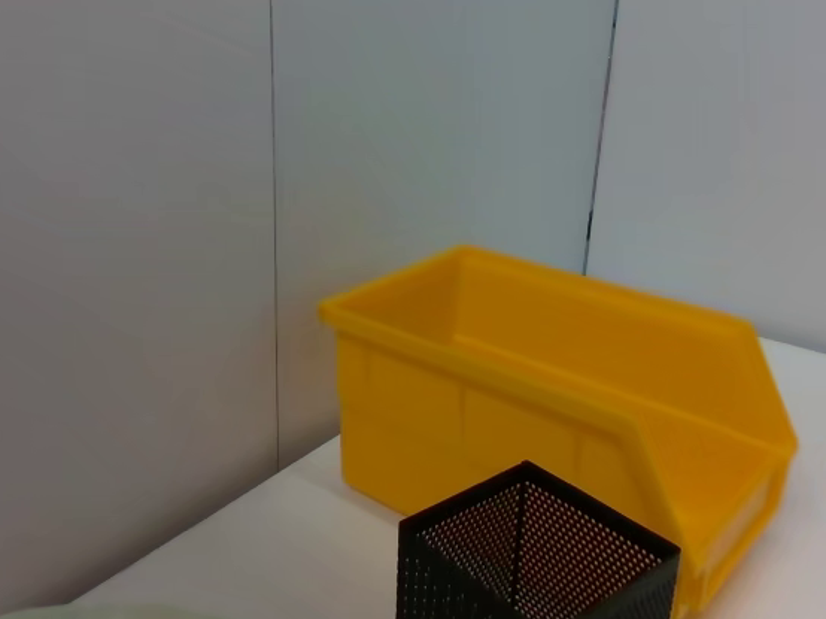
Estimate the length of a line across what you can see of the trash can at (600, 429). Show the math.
True size ≈ 25.6 cm
Opposite edges: (320, 315), (778, 502)
Apparent size = √((778 - 320)² + (502 - 315)²) = 495 px
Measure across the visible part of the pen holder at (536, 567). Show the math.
True size ≈ 9.5 cm
Opposite edges: (398, 544), (671, 544)
Apparent size = 671 - 398 = 273 px
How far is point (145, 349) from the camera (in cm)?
47.0
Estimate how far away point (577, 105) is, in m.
0.768
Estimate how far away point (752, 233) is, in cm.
75.6
